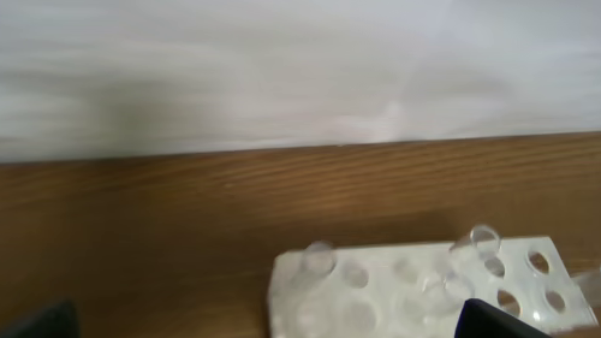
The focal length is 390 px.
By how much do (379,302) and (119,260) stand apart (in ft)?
0.675

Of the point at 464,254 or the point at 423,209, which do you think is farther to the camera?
the point at 423,209

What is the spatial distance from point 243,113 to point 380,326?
0.201m

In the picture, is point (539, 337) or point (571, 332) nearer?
point (539, 337)

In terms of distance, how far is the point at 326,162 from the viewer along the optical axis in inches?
14.98

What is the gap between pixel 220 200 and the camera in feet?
1.125

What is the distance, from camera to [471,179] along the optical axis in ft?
1.295

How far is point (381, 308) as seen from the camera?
221mm

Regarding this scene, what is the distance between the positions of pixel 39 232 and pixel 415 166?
346 mm

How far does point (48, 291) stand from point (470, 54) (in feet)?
1.241

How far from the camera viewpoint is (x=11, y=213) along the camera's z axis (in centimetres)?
30.9

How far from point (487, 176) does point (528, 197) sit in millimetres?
41

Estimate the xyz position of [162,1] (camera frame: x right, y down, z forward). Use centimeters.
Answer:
(-8.6, -10.4, 23.8)

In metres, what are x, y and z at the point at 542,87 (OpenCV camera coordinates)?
(0.219, -0.074, 0.374)

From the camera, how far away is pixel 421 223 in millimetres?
359

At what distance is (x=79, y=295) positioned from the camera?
281 millimetres

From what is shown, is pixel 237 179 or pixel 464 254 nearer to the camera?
pixel 464 254

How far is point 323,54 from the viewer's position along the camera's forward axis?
0.295m

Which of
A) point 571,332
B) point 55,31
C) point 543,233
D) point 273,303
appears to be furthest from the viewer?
point 543,233

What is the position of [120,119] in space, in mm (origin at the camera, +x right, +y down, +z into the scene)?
(-152, -42, 317)

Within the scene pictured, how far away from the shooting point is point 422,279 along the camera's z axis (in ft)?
0.758

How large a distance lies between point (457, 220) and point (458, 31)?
16.5 cm

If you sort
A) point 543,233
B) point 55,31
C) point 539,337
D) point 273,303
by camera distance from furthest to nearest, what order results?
point 543,233 → point 55,31 → point 273,303 → point 539,337
